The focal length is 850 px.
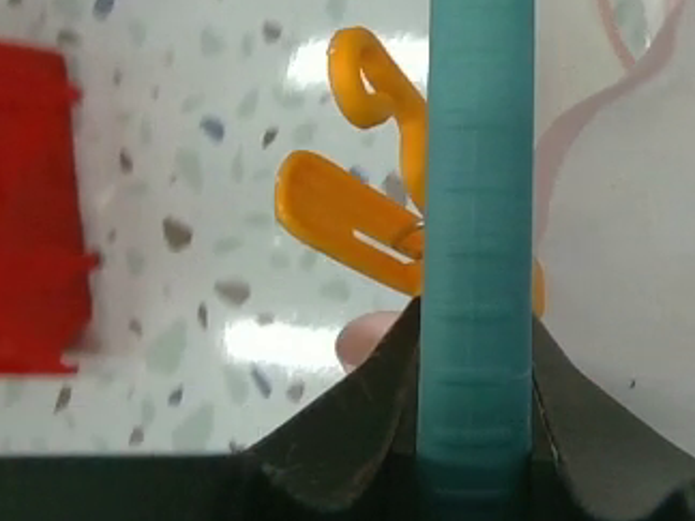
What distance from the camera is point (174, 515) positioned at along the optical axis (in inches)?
1.41

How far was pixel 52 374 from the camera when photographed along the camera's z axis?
1.497 feet

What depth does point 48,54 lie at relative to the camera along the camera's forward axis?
18.11 inches

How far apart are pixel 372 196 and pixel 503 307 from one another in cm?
6.2

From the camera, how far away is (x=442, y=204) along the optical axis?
8.3 centimetres

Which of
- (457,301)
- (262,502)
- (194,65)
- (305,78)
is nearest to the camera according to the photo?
(262,502)

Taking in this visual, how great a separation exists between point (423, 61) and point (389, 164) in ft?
0.165

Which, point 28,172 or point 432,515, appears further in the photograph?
point 28,172

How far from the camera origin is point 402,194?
394mm

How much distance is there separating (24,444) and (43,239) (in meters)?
0.133

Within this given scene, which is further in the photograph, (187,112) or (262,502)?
(187,112)

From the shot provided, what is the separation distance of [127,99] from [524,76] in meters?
0.404

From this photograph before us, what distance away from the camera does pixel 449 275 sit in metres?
0.082

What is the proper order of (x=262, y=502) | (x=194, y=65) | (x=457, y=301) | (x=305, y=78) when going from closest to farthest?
(x=262, y=502), (x=457, y=301), (x=305, y=78), (x=194, y=65)

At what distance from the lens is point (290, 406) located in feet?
1.414

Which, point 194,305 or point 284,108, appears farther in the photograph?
point 194,305

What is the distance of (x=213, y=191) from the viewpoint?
0.440 meters

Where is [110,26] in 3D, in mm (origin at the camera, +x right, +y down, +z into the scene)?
(-123, -123, 459)

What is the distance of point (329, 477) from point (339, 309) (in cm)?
33.9

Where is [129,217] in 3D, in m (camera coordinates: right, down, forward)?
(-0.112, -0.023, 0.465)

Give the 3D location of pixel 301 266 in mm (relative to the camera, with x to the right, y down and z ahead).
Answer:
(-21, 3, 421)

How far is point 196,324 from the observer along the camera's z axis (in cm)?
45.2

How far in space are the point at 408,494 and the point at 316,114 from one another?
0.341 metres
